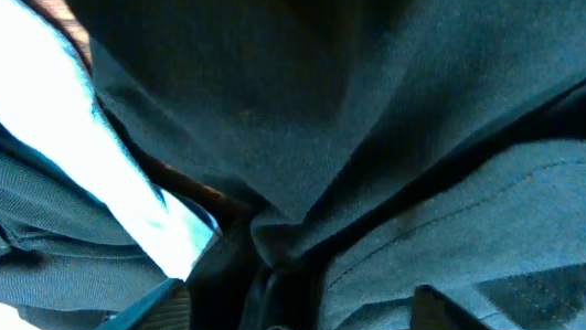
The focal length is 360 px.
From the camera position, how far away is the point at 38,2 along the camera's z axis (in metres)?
0.107

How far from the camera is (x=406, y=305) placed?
13.3 cm

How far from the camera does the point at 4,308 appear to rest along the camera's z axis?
0.995ft

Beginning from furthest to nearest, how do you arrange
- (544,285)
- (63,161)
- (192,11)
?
1. (63,161)
2. (544,285)
3. (192,11)

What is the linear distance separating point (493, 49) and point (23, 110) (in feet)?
0.495

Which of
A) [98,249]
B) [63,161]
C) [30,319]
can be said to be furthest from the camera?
[30,319]

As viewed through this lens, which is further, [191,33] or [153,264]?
[153,264]

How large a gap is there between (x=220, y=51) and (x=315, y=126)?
30mm

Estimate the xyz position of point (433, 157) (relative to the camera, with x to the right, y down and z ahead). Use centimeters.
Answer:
(4.1, -0.2, 10.4)

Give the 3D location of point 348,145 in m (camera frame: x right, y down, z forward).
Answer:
(0.015, -0.005, 0.096)

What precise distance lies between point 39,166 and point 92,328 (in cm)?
14.6

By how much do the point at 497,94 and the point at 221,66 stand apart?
0.073 m

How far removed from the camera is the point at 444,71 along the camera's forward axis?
9.6cm

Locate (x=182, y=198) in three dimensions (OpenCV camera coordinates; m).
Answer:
(-0.047, 0.014, 0.155)

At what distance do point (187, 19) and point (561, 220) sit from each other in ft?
0.358

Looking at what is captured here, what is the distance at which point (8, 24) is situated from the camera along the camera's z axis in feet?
0.356

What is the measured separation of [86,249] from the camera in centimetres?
16.8

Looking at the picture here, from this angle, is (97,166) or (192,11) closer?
(192,11)

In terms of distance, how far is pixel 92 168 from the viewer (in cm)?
14.4

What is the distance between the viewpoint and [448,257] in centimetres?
10.7

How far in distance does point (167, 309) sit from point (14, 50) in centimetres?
9.6

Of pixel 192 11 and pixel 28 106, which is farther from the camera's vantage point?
pixel 28 106

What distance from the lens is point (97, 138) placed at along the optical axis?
13.5 centimetres
